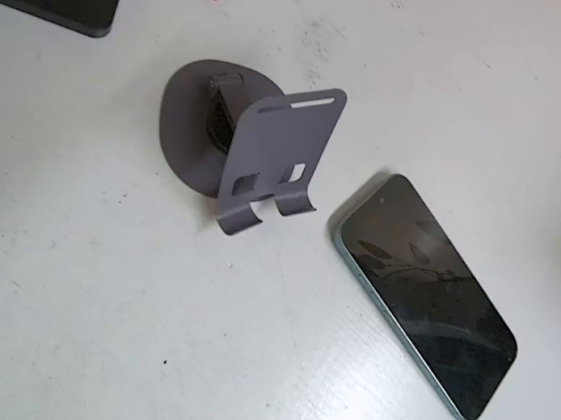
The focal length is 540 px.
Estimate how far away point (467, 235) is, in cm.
39.3
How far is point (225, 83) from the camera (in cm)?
31.1
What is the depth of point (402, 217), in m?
0.36
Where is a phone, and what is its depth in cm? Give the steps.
Location: (391, 241)
Edge pixels: (363, 200), (495, 389)
Apparent span = √((495 − 363)² + (389 − 200)²) = 231 px
Physical span ≈ 14.5 cm
Distance from the camera = focal length × physical span ÷ apparent span = 540 × 14.5 ÷ 231 = 33.9 cm
